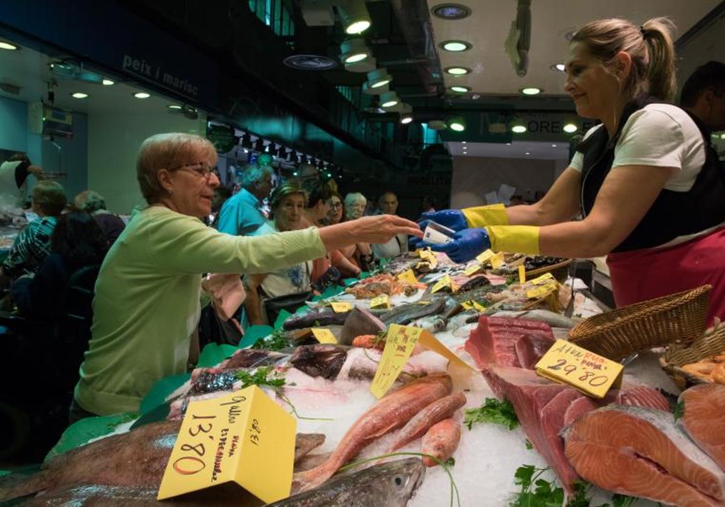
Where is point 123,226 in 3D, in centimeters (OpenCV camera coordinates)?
(-254, -29, 596)

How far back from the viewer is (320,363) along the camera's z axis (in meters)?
2.24

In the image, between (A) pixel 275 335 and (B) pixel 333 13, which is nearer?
(A) pixel 275 335

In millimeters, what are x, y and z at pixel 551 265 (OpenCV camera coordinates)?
(1441, 95, 4285)

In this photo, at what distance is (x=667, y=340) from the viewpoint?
1.75 metres

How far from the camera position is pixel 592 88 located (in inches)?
93.7

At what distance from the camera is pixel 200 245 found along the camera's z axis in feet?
7.30

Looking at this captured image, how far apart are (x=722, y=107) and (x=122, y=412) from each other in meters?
3.70

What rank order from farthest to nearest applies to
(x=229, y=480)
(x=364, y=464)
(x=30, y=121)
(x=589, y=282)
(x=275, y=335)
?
(x=30, y=121) → (x=589, y=282) → (x=275, y=335) → (x=364, y=464) → (x=229, y=480)

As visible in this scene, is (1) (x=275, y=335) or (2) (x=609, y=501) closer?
(2) (x=609, y=501)

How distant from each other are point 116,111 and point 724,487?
9.40m

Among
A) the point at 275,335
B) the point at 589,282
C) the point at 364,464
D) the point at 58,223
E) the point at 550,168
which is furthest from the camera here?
the point at 550,168

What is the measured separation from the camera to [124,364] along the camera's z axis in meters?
2.40

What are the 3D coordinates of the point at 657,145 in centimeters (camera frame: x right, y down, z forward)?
(107, -39, 203)

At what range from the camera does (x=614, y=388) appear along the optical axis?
4.90 feet

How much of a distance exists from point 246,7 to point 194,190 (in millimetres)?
7980

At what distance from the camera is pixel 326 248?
2328 millimetres

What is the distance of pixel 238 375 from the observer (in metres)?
2.11

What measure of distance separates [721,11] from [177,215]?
5.30 meters

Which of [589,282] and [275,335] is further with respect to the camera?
[589,282]

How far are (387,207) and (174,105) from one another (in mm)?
4272

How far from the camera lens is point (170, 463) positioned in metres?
1.21

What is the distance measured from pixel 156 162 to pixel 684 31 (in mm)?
5769
